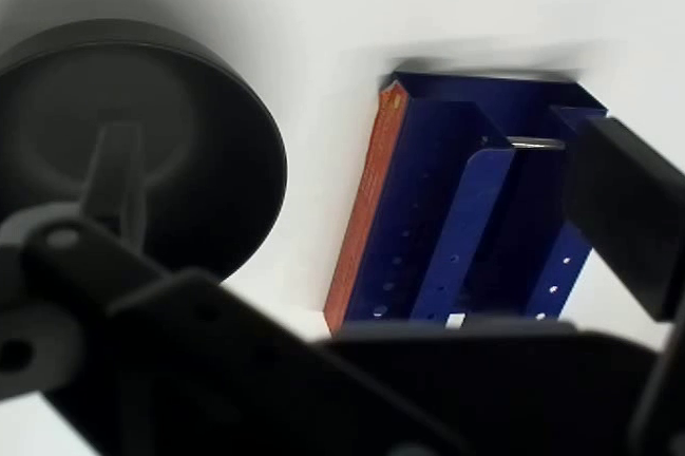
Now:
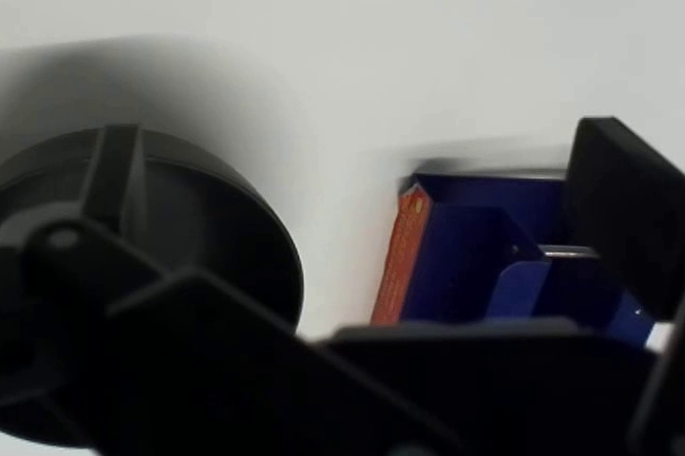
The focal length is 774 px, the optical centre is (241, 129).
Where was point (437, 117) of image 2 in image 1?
[417, 17]
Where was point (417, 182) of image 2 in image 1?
[396, 79]
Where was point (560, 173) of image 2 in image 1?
[532, 77]
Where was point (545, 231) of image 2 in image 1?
[513, 124]
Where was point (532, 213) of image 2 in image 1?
[503, 108]
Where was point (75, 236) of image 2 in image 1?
on the gripper
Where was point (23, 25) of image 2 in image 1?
out of view
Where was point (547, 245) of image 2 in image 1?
[515, 137]
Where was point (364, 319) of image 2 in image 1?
[345, 208]
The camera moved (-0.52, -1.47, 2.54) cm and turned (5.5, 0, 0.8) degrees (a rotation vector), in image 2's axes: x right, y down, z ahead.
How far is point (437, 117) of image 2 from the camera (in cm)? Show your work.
Same point in image 1: (417, 17)
Lens distortion: small
Corrected for the turn = (417, 17) rotated by (-5.5, 0, -0.8) degrees = (414, 90)
Parallax in y = 90 - 117 = -27 px
Pixels from centre = 90 - 129 = -39 px
Depth = (focal length × move down - pixels from centre × move ahead) / parallax = (774 × (-1.47) - (-39) × 2.54) / (-27) = (-1137.78 - (-99.06)) / (-27) = -1038.72 / (-27) = 38.5 cm
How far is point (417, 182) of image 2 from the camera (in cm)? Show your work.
Same point in image 1: (396, 79)
Lens distortion: small
Corrected for the turn = (396, 79) rotated by (-5.5, 0, -0.8) degrees = (396, 151)
Parallax in y = 151 - 182 = -31 px
Pixels from centre = 151 - 129 = 22 px
Depth = (focal length × move down - pixels from centre × move ahead) / parallax = (774 × (-1.47) - 22 × 2.54) / (-31) = (-1137.78 - 55.88) / (-31) = -1193.66 / (-31) = 38.5 cm
